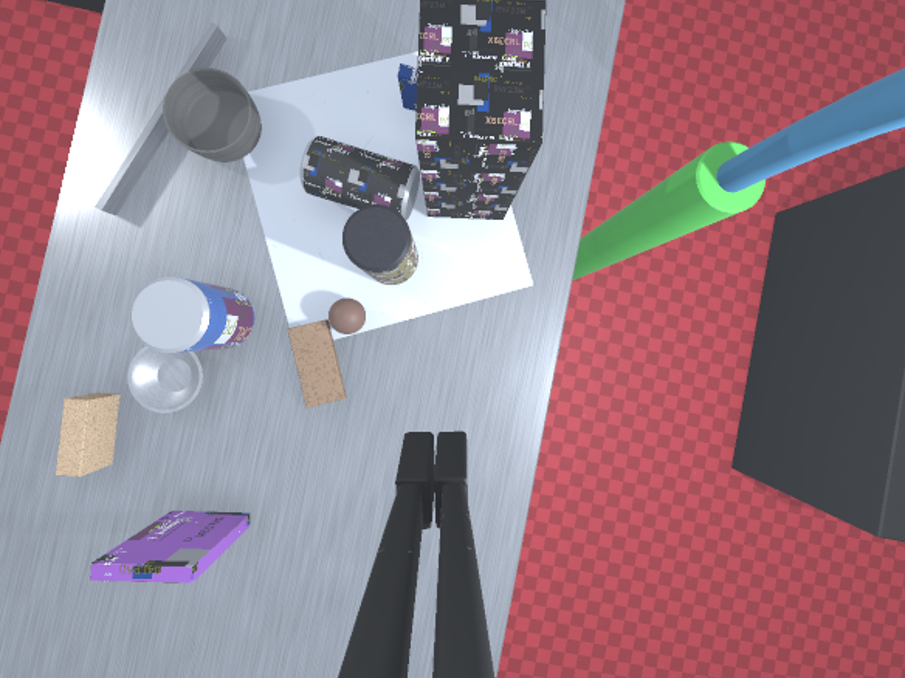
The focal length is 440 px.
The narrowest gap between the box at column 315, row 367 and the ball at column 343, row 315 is 0.8 centimeters.
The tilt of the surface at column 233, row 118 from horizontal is 0°.
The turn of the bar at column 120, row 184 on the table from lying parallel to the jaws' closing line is 60°.
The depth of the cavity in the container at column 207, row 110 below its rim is 3.6 centimeters.
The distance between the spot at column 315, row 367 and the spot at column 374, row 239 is 19.1 centimeters.
